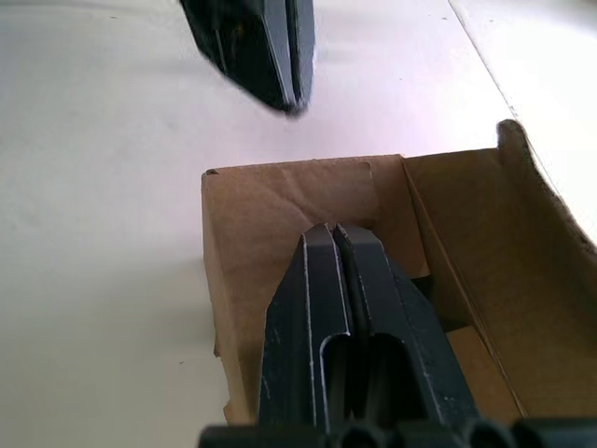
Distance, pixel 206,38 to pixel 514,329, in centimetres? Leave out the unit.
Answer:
10.3
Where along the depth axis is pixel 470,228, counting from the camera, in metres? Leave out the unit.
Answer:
0.103
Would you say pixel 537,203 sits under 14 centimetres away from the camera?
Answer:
Yes
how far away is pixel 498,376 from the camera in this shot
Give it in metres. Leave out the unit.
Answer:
0.086
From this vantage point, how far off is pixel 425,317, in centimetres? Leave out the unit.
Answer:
6.4
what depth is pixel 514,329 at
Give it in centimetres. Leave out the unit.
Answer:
8.8
